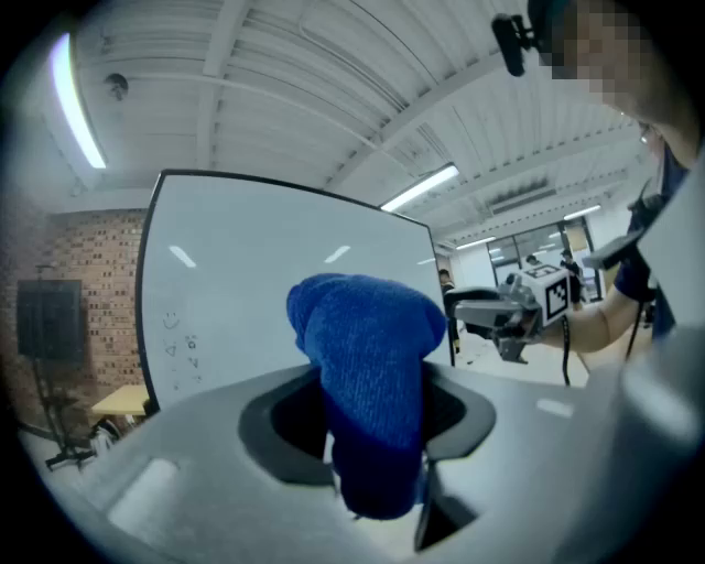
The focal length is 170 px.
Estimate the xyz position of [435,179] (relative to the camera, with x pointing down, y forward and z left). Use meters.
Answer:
(-1.004, 1.393, -0.729)

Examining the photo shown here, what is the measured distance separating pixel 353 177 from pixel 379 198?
0.70m

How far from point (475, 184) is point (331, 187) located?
6.392 ft

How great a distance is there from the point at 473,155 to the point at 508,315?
2279 mm

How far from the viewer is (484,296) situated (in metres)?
0.24

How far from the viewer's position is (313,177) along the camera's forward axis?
1670 millimetres

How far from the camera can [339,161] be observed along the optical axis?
1.51 metres

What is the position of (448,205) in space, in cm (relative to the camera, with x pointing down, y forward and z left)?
(-119.4, 229.2, -137.4)

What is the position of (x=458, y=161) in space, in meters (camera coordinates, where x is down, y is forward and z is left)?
(-1.438, 1.557, -1.167)

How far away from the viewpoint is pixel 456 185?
6.574ft

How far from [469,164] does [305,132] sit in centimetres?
189.3

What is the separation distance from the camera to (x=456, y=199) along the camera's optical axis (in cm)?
209.2

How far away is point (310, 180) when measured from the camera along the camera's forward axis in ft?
5.53

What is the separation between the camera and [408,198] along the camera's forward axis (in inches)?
67.08

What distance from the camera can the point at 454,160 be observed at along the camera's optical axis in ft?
5.08

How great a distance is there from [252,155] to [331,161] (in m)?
0.78

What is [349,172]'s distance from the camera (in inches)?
60.69

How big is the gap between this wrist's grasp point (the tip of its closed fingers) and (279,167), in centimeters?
198.8

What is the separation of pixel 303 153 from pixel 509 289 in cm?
186.1
